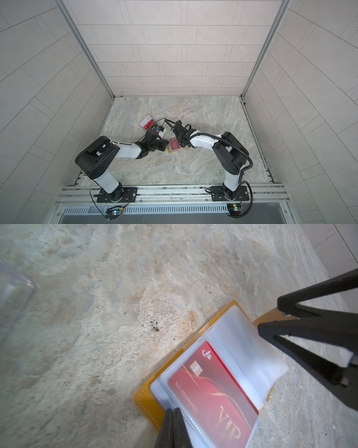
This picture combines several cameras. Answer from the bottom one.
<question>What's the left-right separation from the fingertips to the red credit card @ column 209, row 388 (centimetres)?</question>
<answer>Right: 3.3 centimetres</answer>
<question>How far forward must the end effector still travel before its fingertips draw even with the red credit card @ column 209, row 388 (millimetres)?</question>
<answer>19 millimetres</answer>
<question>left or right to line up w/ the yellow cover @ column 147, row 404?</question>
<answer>Left</answer>
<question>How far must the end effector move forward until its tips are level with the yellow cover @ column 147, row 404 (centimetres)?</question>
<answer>0.5 centimetres</answer>
